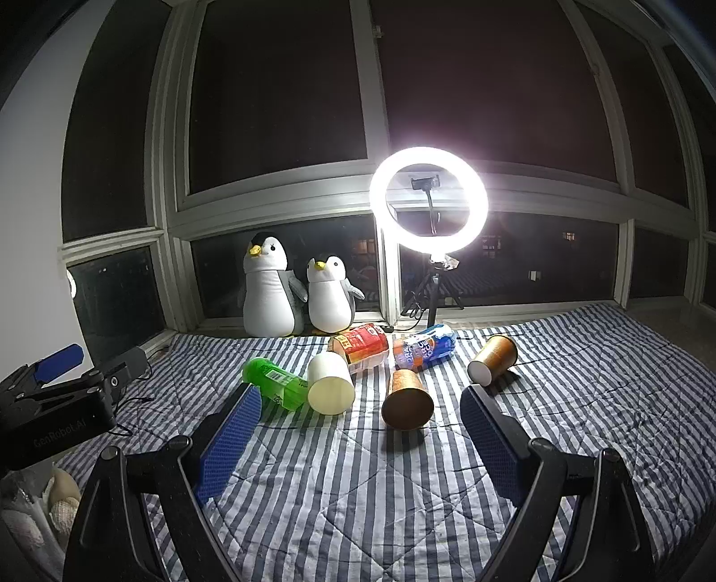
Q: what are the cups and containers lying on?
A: they're lying on a striped, quilted cover.
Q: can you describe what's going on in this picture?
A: a black gripper is reaching over a striped cover with a few paper cups and some colorful containers lying on it. behind them are two penguin plushies and a glowing ring light on a tripod. big windows at the back show that it's dark outside.
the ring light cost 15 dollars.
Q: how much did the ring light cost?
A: it cost 15 dollars.
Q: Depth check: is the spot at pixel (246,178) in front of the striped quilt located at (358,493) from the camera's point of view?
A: no
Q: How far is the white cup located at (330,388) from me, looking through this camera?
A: From the viewpoint of this photo, the white cup located at (330,388) is 41.2 cm away.
